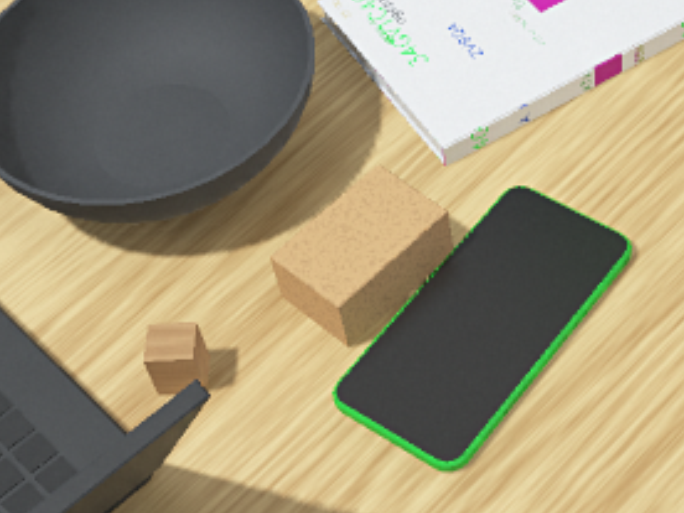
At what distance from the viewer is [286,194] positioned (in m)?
0.85

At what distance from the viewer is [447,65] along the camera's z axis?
0.87 metres

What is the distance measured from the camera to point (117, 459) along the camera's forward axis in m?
0.55

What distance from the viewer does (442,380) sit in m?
0.76

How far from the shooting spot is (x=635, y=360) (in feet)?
2.49

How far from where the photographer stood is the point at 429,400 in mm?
752

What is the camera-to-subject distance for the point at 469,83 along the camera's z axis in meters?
0.86

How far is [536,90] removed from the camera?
2.800 feet

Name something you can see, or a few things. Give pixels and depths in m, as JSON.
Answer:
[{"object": "box", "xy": [363, 254], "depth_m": 0.777}, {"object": "phone", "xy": [482, 328], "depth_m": 0.773}, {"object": "bowl", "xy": [140, 83], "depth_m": 0.913}]
